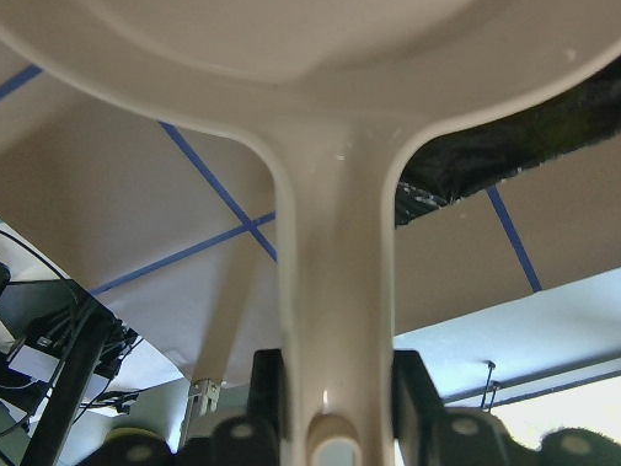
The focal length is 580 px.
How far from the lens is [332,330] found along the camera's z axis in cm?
14.8

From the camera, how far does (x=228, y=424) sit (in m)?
0.11

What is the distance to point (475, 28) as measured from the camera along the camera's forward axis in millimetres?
196

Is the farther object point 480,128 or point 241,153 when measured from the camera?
point 241,153

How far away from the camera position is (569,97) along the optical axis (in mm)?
364

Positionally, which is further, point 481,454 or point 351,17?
point 351,17

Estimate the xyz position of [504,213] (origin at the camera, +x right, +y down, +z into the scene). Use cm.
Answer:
(17.5, -1.8, 52.3)

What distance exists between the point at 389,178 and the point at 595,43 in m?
0.07

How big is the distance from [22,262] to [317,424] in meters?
0.92

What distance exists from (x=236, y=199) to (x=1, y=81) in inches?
8.90

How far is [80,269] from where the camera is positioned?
0.61 metres

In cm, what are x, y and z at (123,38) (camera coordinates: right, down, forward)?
(-6.1, -6.3, 18.6)

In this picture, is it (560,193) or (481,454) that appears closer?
(481,454)

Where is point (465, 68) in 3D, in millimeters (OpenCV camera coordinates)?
(49, -52, 183)

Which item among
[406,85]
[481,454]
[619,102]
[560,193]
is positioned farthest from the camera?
[560,193]

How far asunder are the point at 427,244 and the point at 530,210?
0.318 ft

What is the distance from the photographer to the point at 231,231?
57.1 centimetres

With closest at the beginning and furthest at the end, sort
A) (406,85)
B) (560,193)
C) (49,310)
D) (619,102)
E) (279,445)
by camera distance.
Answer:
(279,445) → (406,85) → (619,102) → (560,193) → (49,310)

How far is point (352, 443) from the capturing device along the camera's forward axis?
14.3 centimetres

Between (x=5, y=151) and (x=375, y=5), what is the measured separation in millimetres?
456

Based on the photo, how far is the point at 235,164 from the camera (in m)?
0.53

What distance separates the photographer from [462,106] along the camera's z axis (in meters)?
0.16
